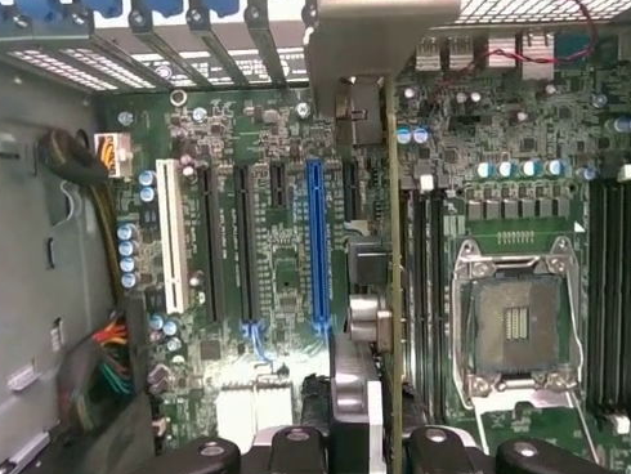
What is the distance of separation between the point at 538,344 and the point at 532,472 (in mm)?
231

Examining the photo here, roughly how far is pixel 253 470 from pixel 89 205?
22.2 cm

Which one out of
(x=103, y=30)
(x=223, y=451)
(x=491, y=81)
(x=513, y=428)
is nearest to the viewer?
(x=223, y=451)

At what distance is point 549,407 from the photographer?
29.8 centimetres

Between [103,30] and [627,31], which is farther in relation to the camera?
[627,31]

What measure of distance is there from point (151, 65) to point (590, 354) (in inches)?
11.47

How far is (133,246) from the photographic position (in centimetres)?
29.1

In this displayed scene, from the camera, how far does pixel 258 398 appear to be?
11.87 inches

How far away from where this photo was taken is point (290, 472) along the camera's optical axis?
9.1 centimetres

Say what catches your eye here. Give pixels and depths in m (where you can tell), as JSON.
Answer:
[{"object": "gpu", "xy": [393, 309]}, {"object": "CPU socket", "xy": [514, 321], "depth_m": 0.300}]

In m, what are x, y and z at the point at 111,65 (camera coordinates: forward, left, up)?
(0.224, 0.090, 0.076)

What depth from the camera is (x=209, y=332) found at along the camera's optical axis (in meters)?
0.301

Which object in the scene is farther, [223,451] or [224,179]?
[224,179]

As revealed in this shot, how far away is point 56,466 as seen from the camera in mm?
205

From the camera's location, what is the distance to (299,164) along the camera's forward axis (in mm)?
292

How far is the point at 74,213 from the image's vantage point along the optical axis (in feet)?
0.834

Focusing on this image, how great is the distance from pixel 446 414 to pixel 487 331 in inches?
2.20

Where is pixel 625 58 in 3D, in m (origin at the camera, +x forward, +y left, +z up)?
(0.263, -0.165, 0.095)
